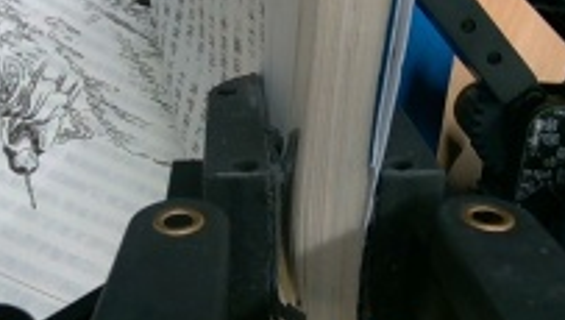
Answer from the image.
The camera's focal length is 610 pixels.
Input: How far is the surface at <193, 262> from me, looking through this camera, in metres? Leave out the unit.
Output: 0.070
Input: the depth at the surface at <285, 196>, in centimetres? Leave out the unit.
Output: 9.2
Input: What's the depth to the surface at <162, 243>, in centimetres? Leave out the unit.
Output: 7.3
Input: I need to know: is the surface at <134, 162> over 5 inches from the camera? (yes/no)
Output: Yes.
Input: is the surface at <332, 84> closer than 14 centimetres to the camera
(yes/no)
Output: Yes.
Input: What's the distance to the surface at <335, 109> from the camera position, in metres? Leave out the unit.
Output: 0.083
